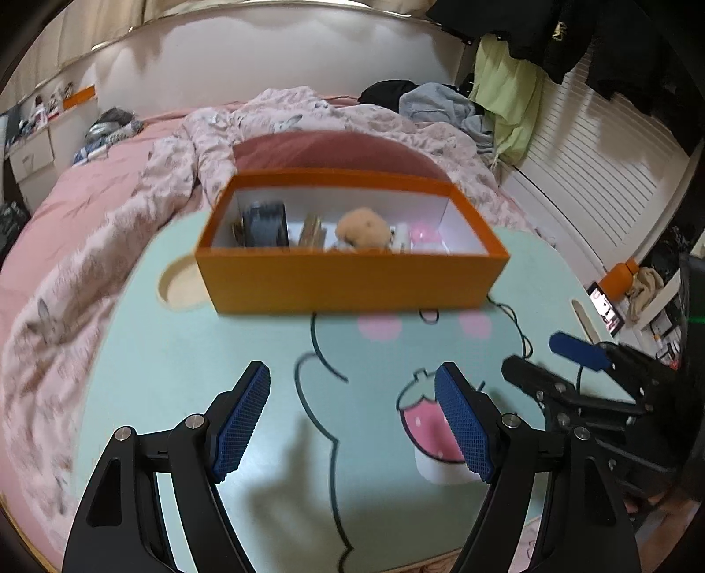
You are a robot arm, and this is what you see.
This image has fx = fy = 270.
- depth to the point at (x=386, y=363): 193 mm
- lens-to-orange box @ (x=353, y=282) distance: 189 mm
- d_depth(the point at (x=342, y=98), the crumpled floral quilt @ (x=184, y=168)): 550 mm
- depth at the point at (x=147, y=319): 188 mm
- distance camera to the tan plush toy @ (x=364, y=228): 249 mm
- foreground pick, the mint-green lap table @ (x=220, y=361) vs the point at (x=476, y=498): The point at (x=476, y=498)
